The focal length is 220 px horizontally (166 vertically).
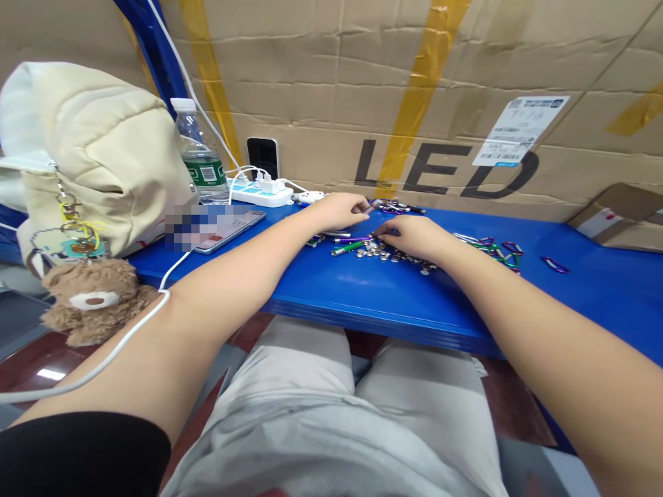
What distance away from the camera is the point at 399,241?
31.8 cm

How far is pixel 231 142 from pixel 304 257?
1.360 ft

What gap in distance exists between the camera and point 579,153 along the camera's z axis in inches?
16.33

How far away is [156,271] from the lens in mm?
322

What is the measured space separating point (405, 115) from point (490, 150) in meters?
0.176

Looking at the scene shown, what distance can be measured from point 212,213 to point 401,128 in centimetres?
40.4

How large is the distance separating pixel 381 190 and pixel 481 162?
0.619 ft

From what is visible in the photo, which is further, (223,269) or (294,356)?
(294,356)

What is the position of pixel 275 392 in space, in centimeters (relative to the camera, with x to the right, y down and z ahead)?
(-9.2, 30.8, 34.4)

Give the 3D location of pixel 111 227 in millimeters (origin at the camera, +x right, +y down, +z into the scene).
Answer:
(-244, -30, 220)

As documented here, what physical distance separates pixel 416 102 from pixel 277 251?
41.3 centimetres

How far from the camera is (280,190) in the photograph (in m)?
0.467

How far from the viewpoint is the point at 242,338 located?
929 millimetres

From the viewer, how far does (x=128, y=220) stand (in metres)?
0.227

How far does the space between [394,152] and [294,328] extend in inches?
20.75

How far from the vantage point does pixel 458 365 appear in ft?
1.500

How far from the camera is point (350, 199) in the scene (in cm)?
31.8

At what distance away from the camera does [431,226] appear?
290mm

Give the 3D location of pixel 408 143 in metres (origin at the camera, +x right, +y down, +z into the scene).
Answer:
(0.146, -0.268, 0.436)
